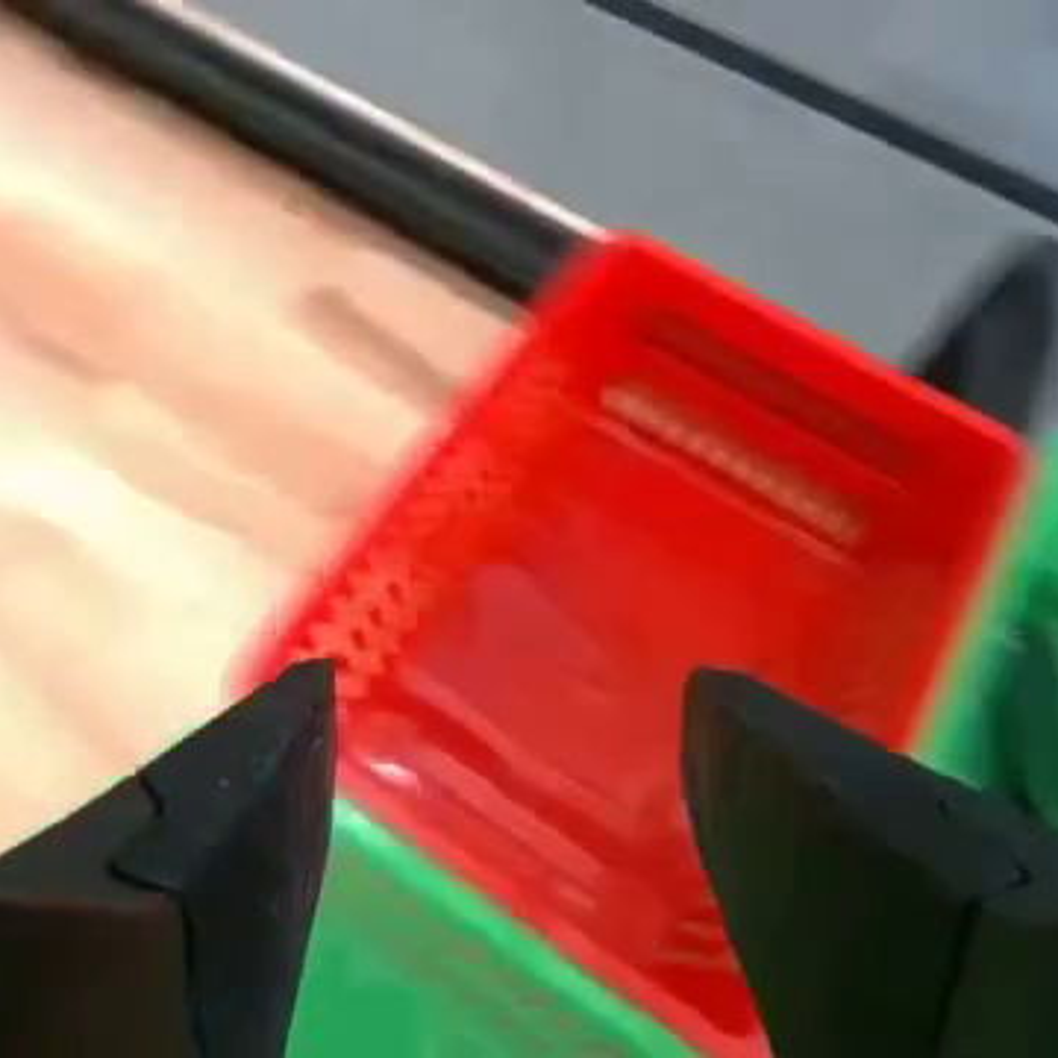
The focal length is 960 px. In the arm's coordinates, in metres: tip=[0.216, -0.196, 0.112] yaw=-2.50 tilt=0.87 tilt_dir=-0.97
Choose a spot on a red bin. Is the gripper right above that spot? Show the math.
Red bin: at (656, 615)
Where the gripper would land: (455, 831)
Error right in the picture ≈ 0.058 m
Error up in the picture ≈ 0.068 m
Picture right, in the arm's axes = (cos(yaw), sin(yaw)) = (cos(-2.50), sin(-2.50)) = (-0.801, -0.598)
Picture up, in the arm's axes = (-sin(yaw), cos(yaw)) = (0.598, -0.801)
Move = error right × picture right + error up × picture up = 0.058 × (-0.801, -0.598) + 0.068 × (0.598, -0.801) = (-0.006, -0.089) m
Target = tip + move = (0.216, -0.196) + (-0.006, -0.089) = (0.210, -0.285) m
Distance to move = √((-0.006)² + (-0.089)²) = 0.089 m
Lined up (within 0.02 m)? 0.089 ≥ 0.02, so no
